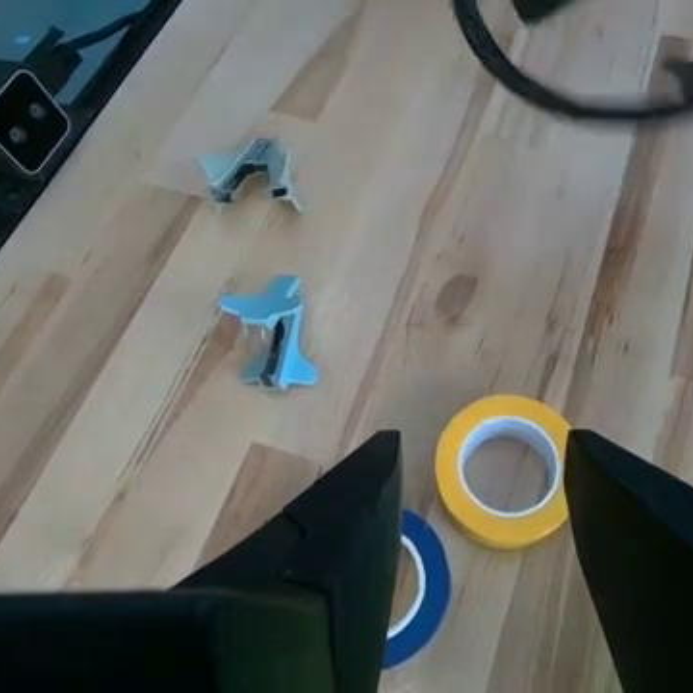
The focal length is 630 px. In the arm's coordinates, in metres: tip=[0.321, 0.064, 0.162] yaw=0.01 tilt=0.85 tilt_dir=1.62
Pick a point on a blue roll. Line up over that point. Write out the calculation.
Blue roll: pixel (422, 576)
Where the gripper would land: (481, 585)
Error right in the picture ≈ -0.023 m
Error up in the picture ≈ 0.001 m
Picture right, in the arm's axes = (cos(yaw), sin(yaw)) = (cos(0.01), sin(0.01)) = (1.000, 0.010)
Picture up, in the arm's axes = (-sin(yaw), cos(yaw)) = (-0.010, 1.000)
Move = error right · picture right + error up · picture up = -0.023 · (1.000, 0.010) + 0.001 · (-0.010, 1.000) = (-0.023, 0.001) m
Target = tip + move = (0.321, 0.064) + (-0.023, 0.001) = (0.298, 0.065) m
Distance to move = √((-0.023)² + 0.001²) = 0.023 m
Lined up already (within 0.02 m)? 0.023 ≥ 0.02, so no
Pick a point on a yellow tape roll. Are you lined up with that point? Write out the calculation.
Yellow tape roll: pixel (507, 468)
Where the gripper would land: (481, 585)
Error right in the picture ≈ 0.013 m
Error up in the picture ≈ 0.050 m
Picture right, in the arm's axes = (cos(yaw), sin(yaw)) = (cos(0.01), sin(0.01)) = (1.000, 0.010)
Picture up, in the arm's axes = (-sin(yaw), cos(yaw)) = (-0.010, 1.000)
Move = error right · picture right + error up · picture up = 0.013 · (1.000, 0.010) + 0.050 · (-0.010, 1.000) = (0.012, 0.050) m
Target = tip + move = (0.321, 0.064) + (0.012, 0.050) = (0.333, 0.114) m
Distance to move = √(0.012² + 0.050²) = 0.051 m
Lined up (within 0.02 m)? 0.051 ≥ 0.02, so no
